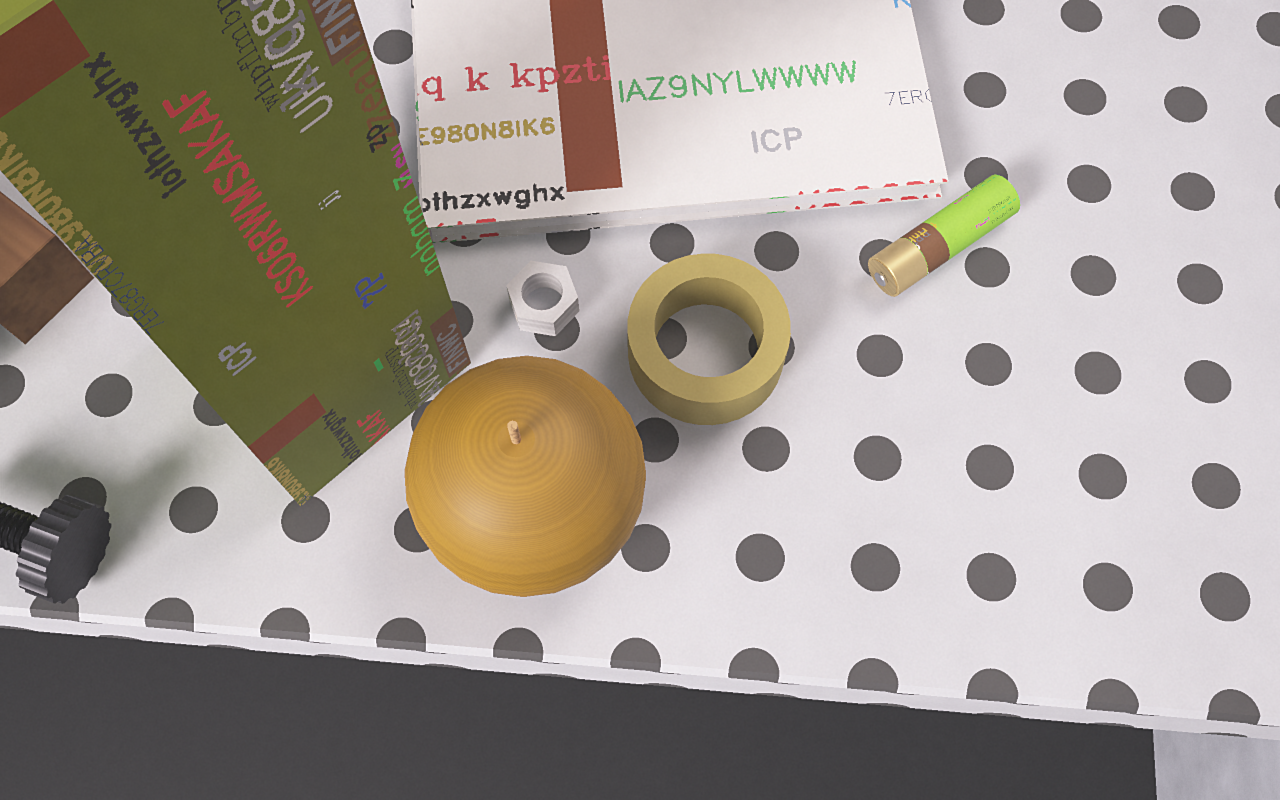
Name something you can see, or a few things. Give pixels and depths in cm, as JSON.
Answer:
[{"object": "battery", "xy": [944, 235], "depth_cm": 38.6}]

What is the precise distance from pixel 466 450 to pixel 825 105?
0.573 ft

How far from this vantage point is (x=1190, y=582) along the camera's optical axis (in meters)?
0.361

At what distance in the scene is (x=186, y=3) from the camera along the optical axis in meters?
0.199

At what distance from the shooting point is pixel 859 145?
401 mm

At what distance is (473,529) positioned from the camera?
31.4 cm

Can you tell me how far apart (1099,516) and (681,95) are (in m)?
0.183

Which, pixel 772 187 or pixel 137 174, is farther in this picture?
pixel 772 187

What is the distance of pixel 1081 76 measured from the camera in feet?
1.388

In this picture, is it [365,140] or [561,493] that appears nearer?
[365,140]

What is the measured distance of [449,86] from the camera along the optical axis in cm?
40.9

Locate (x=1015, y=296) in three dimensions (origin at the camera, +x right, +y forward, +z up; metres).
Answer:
(0.117, 0.394, 0.032)

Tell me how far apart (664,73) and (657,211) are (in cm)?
4.8

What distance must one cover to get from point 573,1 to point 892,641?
23.1 cm

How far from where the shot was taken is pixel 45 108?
19.3 cm

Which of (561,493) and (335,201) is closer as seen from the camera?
(335,201)

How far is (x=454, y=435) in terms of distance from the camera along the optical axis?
0.318m

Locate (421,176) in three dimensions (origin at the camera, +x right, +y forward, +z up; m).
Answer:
(-0.069, 0.397, 0.070)
